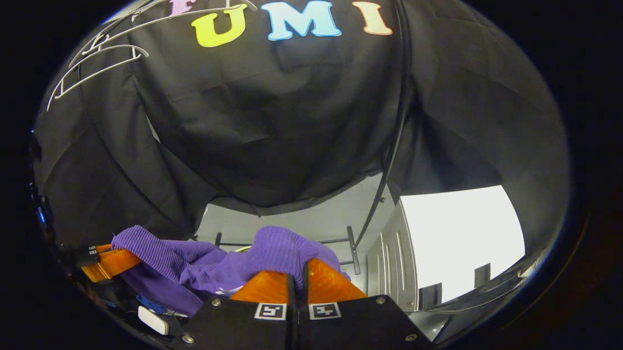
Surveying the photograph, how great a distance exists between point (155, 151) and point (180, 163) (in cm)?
21.9

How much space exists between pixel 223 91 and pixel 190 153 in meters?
0.516

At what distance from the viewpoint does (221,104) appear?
0.759 metres

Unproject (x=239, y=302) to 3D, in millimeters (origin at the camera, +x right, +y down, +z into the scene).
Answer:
(-34, 73, 63)

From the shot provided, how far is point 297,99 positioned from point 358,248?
1088 mm

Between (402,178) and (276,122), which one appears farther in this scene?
(402,178)

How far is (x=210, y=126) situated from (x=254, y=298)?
0.962 m

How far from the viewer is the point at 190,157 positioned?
0.983m

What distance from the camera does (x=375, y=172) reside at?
1.220 m

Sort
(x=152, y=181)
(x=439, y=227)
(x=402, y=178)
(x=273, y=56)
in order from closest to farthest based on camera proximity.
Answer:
(x=439, y=227), (x=273, y=56), (x=152, y=181), (x=402, y=178)

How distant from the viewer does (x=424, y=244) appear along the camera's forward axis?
34.3 centimetres

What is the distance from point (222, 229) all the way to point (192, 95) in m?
1.276

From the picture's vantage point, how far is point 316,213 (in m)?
1.380

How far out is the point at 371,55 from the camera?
0.670 m

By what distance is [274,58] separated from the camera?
2.114 ft

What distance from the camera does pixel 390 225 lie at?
0.545 m

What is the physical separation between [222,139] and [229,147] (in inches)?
2.60

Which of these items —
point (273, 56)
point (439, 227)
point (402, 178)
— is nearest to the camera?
point (439, 227)

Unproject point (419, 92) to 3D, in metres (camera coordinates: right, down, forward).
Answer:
(0.595, -0.498, 0.750)

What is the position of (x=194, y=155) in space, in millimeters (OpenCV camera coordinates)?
(-733, -139, 961)

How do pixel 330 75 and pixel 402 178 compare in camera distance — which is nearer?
pixel 330 75

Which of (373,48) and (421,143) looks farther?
(421,143)

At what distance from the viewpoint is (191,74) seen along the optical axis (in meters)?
0.618
